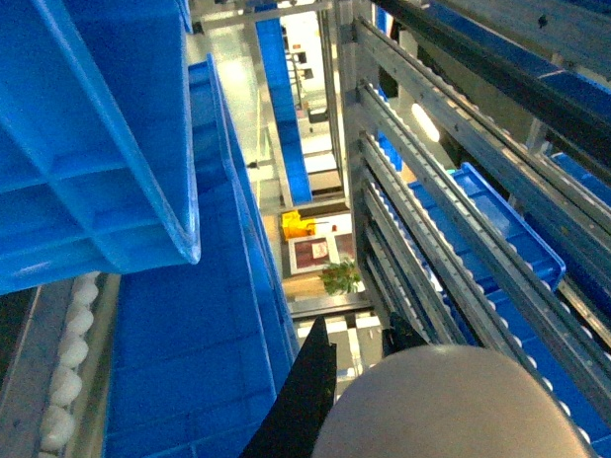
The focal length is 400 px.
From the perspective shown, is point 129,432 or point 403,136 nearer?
point 129,432

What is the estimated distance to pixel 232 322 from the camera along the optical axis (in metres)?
0.44

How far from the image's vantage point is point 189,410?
372mm

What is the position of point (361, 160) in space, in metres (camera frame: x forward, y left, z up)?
(1.101, -0.153, 0.189)

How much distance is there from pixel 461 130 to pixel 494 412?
0.52 m

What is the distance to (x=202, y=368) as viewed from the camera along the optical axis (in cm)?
40.1

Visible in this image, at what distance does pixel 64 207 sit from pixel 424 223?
76.8 centimetres

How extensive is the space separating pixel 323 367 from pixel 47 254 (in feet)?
0.40

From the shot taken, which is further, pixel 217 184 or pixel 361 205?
pixel 361 205

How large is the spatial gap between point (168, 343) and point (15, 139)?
35.6cm

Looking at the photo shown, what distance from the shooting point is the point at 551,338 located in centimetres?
46.0

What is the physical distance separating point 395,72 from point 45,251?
690mm

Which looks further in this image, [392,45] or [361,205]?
[361,205]

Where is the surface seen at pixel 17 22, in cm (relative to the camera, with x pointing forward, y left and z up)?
(9.4, 6.5, 4.7)

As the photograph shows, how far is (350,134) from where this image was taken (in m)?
1.02

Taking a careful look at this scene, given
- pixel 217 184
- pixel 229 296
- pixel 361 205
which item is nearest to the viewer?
pixel 229 296

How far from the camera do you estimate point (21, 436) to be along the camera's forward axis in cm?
29.3

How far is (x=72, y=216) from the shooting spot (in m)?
0.14

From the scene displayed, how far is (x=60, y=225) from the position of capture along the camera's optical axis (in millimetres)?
142

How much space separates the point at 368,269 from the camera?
1.37 metres

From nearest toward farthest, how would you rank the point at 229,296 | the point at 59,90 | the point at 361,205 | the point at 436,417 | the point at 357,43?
the point at 436,417
the point at 59,90
the point at 229,296
the point at 357,43
the point at 361,205

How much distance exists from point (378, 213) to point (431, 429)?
3.516 ft

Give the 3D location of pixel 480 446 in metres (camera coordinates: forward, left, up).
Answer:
(0.065, -0.029, -0.036)
